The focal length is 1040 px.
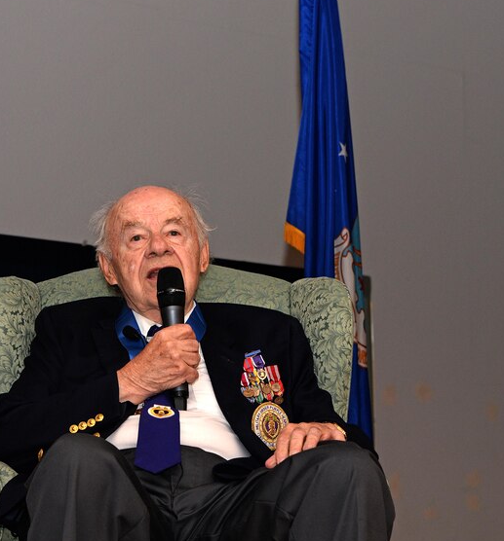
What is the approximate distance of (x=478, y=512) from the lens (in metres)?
4.22

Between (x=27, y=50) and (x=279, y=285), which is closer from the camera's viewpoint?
(x=279, y=285)

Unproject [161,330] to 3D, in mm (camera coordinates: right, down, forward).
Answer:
(-183, 121, 2081)

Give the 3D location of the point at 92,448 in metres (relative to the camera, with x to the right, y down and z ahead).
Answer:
(-0.26, 0.29, 1.68)

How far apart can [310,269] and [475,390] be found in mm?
1249

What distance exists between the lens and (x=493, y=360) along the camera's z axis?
4.40 metres

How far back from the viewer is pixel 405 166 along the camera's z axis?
431cm

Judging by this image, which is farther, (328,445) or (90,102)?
(90,102)

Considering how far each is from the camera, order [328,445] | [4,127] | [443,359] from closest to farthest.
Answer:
1. [328,445]
2. [4,127]
3. [443,359]

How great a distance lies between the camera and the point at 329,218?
11.4 ft

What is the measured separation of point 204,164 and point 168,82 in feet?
1.05

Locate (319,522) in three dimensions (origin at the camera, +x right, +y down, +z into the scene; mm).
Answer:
(111, 416, 1697)

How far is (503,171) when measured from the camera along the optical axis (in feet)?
15.1

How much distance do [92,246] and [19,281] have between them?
34.6 inches

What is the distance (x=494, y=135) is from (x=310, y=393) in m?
2.64

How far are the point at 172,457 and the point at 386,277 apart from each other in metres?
2.31

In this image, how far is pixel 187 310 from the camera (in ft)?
7.88

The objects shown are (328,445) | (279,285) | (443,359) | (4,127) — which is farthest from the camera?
(443,359)

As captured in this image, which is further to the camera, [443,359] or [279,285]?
[443,359]

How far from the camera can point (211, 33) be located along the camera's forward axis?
12.6 feet

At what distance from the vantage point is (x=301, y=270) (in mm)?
3878

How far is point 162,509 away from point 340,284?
76 cm

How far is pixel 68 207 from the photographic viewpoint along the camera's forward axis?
3.40 m
